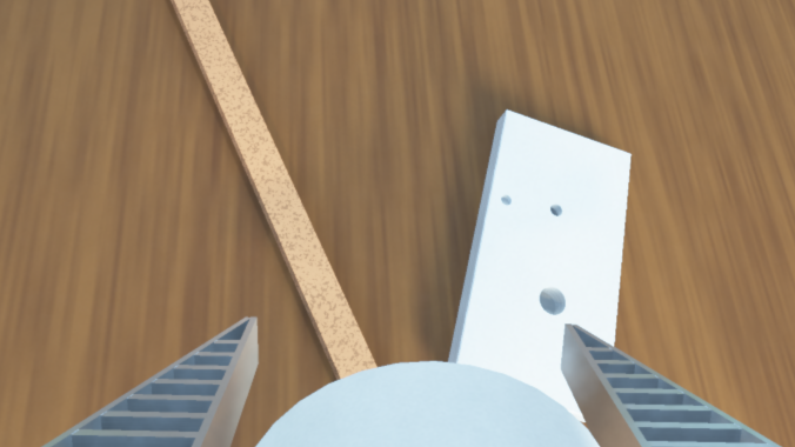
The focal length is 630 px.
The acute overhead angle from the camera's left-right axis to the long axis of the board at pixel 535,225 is 76 deg.
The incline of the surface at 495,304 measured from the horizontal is 0 deg.
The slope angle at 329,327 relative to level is 0 deg.
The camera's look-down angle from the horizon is 66 deg.
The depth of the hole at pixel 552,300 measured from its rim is 0.01 m.
